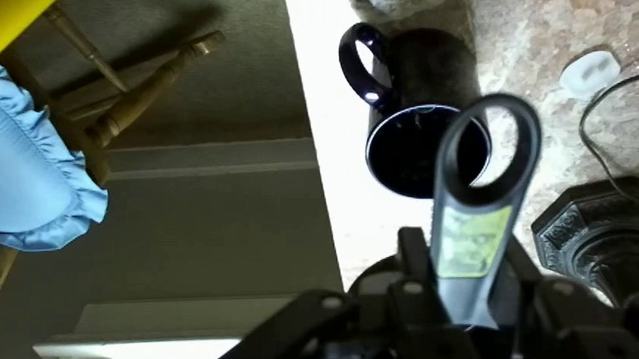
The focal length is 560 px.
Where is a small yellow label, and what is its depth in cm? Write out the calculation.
Location: (471, 229)
Opposite edges: (442, 238), (498, 244)
Size in the image = sqrt((498 - 442)^2 + (244 - 238)^2) = 56 px
Actual size: about 1.5 cm
Distance from the camera = focal length * actual size / size in the image = 560 * 1.5 / 56 = 15.0 cm
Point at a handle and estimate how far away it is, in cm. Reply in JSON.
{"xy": [362, 33], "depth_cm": 38.8}
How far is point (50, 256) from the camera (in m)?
1.036
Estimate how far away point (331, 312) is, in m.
0.115
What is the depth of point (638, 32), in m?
0.399
